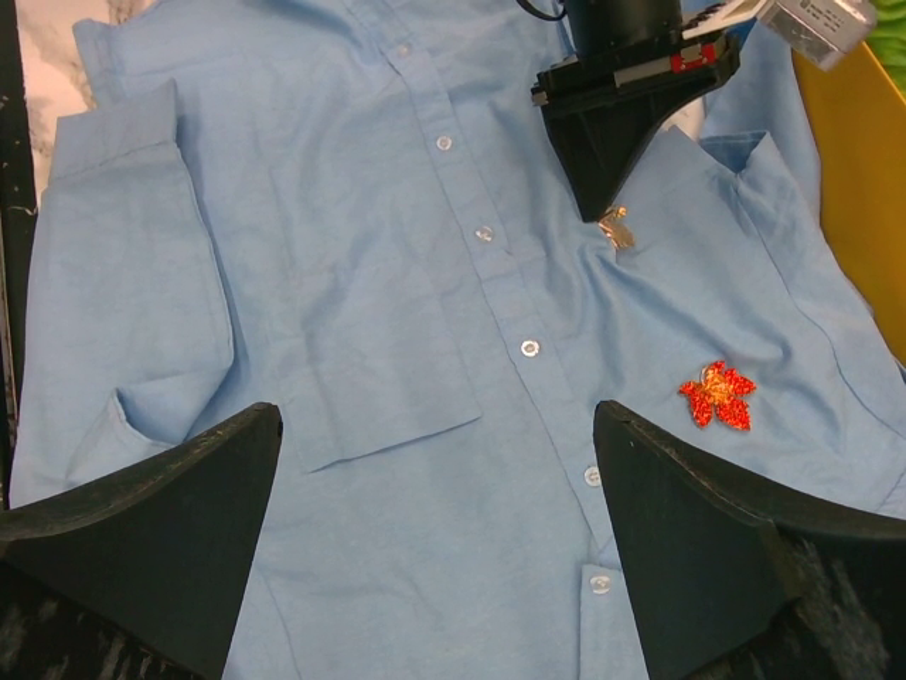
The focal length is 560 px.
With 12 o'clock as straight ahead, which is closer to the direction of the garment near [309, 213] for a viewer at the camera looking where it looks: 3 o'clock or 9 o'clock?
9 o'clock
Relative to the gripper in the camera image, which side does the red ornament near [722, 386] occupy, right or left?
right
